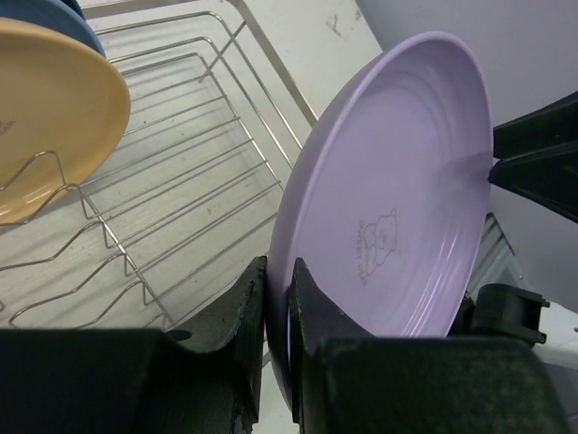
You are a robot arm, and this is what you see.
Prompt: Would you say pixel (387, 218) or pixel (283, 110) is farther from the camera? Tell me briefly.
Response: Pixel (283, 110) is the farther one.

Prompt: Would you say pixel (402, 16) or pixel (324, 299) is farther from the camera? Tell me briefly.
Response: Pixel (402, 16) is the farther one.

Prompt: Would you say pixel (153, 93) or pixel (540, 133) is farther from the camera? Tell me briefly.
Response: Pixel (153, 93) is the farther one.

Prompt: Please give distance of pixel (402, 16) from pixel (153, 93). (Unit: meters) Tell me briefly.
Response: Just about 0.502 metres.

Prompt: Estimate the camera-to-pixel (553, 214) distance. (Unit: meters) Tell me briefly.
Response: Around 0.643 metres.

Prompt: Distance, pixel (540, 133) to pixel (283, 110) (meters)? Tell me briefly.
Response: I'd say 0.341 metres.

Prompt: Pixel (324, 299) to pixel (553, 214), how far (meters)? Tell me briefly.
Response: The distance is about 0.719 metres.

